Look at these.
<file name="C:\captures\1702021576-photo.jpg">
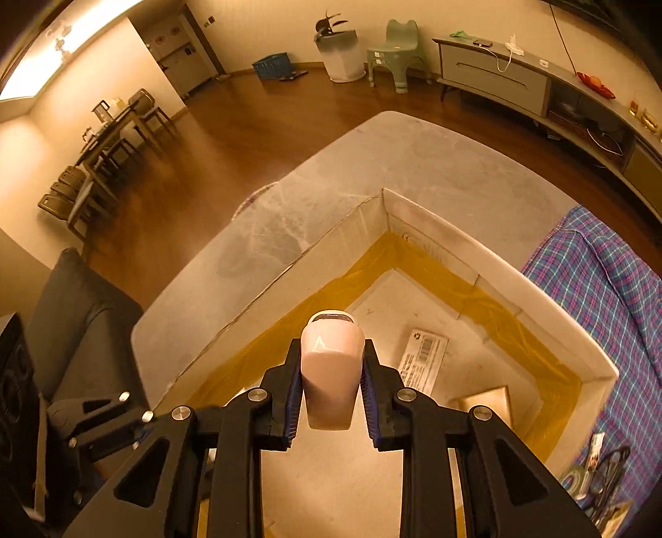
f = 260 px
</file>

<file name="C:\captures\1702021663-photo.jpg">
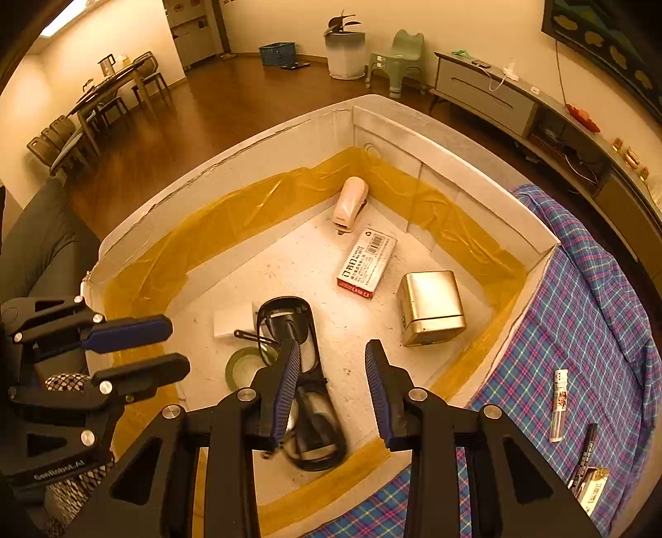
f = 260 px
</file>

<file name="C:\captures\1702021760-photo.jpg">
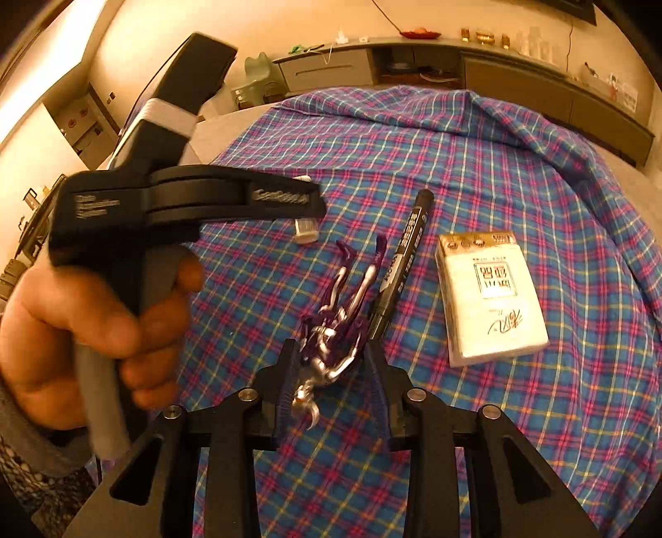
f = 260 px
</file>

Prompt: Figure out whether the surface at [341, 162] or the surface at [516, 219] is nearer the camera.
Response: The surface at [516, 219]

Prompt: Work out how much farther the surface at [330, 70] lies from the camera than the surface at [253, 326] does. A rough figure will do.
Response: 36 inches

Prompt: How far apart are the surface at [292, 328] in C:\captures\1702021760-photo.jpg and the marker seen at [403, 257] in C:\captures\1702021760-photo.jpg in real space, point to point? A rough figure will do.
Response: 3 inches

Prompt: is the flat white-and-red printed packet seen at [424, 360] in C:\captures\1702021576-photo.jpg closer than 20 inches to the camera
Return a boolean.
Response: True

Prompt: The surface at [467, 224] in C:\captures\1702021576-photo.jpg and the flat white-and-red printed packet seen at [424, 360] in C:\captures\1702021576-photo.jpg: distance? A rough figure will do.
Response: 7 inches

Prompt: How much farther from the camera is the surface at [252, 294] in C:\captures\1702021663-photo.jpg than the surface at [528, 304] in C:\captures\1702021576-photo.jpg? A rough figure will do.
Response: 5 inches

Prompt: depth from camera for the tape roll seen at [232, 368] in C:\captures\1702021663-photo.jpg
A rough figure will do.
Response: 8 inches

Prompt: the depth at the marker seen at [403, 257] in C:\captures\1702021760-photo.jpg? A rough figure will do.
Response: 6 inches

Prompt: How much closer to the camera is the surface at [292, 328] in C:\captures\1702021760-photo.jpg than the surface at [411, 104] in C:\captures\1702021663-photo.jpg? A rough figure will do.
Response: 46 inches

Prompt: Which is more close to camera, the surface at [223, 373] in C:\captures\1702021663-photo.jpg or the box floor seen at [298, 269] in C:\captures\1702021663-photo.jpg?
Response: The surface at [223, 373] in C:\captures\1702021663-photo.jpg

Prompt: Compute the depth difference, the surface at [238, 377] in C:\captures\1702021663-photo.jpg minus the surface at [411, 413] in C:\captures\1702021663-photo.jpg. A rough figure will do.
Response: 5 inches

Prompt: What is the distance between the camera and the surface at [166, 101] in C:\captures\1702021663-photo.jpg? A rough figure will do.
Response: 85 inches

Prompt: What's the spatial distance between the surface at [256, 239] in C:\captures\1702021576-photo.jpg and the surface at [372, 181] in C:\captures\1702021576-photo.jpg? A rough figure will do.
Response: 8 inches

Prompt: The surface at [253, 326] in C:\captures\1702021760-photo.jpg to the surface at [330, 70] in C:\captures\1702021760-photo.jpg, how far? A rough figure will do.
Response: 60 inches

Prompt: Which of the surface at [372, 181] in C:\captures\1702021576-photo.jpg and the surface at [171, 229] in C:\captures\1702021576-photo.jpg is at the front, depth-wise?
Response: The surface at [372, 181] in C:\captures\1702021576-photo.jpg

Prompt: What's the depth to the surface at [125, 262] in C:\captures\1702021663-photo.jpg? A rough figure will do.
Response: 7 inches

